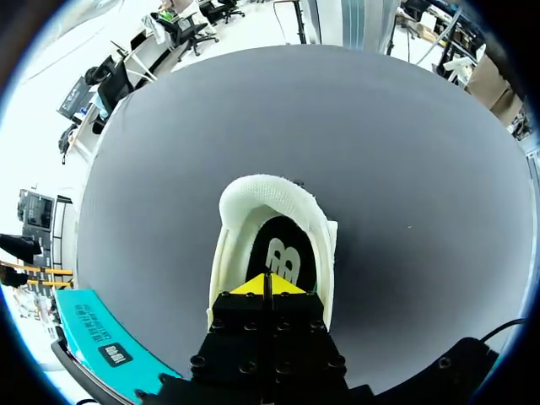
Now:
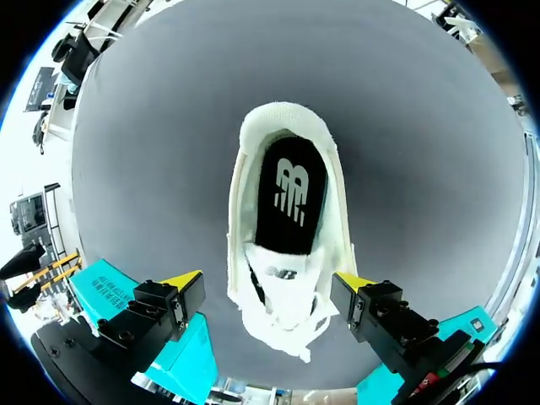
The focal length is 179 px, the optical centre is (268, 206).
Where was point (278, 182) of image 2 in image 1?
[268, 264]
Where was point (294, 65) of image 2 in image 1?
[298, 137]
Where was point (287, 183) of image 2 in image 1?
[277, 265]
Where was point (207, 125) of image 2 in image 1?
[208, 193]
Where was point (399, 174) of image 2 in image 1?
[404, 250]
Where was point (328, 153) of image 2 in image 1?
[316, 237]
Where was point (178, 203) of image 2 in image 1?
[171, 264]
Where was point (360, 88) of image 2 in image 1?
[364, 159]
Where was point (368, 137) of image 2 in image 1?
[371, 214]
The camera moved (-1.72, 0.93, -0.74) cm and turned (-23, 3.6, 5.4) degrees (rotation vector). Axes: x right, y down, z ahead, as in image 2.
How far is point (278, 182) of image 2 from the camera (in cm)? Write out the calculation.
Same point in image 1: (268, 264)
Lens distortion: small
With the camera's turn undone = (268, 264) rotated by (23, -3.6, -5.4) degrees = (259, 191)
Shift in x = 259 - 278 = -19 px
Pixels from centre = 259 - 268 = -9 px
Depth = (focal length * move right - pixels from centre * move ahead) / shift = (179 * (-1.72) - (-9) * (-0.74)) / (-19) = (-307.88 - 6.66) / (-19) = -314.54 / (-19) = 16.6 cm
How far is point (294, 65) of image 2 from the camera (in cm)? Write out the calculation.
Same point in image 1: (298, 137)
Lens distortion: too large to triangulate
Estimated depth ~ 16.2 cm
